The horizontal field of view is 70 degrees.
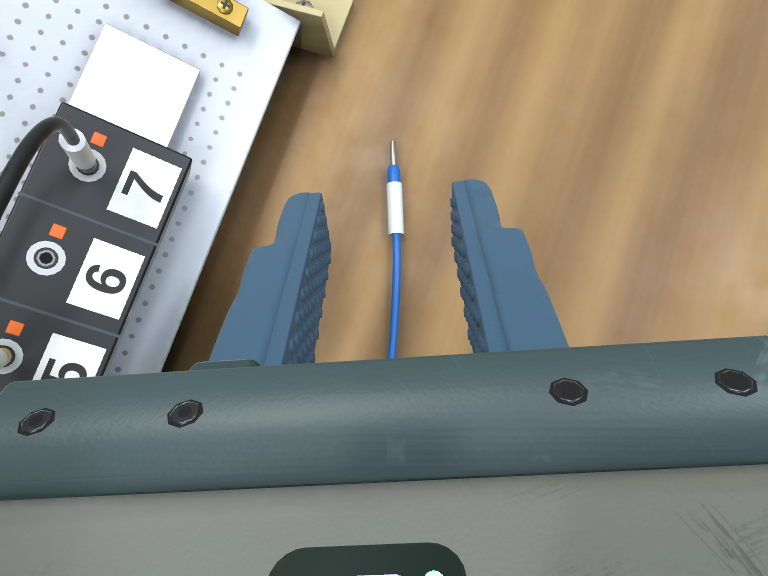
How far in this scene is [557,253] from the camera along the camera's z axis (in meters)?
0.224

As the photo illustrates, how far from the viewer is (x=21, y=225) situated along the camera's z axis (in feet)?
0.554

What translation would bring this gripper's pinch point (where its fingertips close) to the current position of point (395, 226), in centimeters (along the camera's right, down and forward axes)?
(0.3, -0.4, 6.3)

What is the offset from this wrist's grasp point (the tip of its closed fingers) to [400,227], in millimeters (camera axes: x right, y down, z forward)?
(5, -4, 63)

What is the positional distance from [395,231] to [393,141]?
0.132 feet

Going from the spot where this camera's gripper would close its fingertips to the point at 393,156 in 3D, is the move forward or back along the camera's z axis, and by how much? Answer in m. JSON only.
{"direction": "forward", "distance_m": 0.070}

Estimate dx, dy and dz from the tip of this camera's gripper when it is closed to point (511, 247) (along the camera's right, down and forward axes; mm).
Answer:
(27, 12, -40)

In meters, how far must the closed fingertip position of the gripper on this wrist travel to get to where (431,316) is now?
0.072

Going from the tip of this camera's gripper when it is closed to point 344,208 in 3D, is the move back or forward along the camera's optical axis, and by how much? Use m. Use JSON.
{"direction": "forward", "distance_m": 0.073}

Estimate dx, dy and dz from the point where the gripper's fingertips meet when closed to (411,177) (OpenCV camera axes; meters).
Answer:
(0.010, -0.026, 0.073)

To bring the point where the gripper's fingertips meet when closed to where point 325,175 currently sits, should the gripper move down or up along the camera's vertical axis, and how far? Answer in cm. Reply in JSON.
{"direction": "up", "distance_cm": 2.8}

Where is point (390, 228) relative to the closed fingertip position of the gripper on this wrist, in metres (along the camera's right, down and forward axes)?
(0.001, -0.003, 0.064)

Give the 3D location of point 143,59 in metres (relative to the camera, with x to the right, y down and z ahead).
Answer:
(-0.088, -0.084, 0.202)

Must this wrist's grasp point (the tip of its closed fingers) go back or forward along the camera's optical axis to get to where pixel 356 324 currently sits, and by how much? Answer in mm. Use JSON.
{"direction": "forward", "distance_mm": 63}

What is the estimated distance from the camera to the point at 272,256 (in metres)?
0.129

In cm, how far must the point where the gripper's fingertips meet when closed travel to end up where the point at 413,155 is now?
8.3

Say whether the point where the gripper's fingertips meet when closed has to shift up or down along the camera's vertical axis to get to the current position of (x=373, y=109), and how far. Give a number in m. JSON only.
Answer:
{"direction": "up", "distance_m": 0.057}

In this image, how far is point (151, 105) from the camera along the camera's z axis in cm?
20.3
